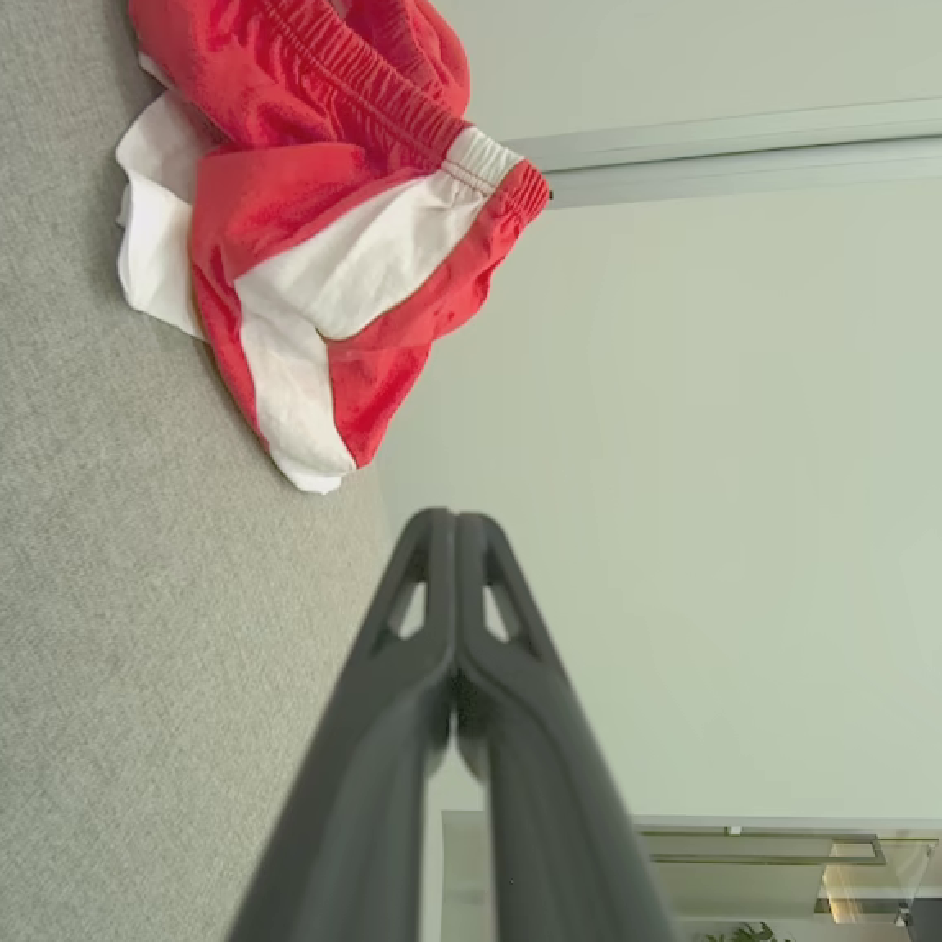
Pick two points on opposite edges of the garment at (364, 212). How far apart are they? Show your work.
Physical span ≈ 13.2 cm
Opposite edges: (123, 212), (538, 212)
Span in the image = 538 − 123 = 415 px
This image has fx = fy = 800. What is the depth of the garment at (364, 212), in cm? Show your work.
Distance from the camera = focal length × physical span / span in the image = 800 × 13.2 / 415 = 25.4 cm
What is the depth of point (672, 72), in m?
0.673
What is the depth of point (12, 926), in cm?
20.4
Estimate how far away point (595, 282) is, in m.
0.782
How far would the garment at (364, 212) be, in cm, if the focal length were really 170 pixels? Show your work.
Distance from the camera = focal length × physical span / span in the image = 170 × 13.2 / 415 = 5.4 cm
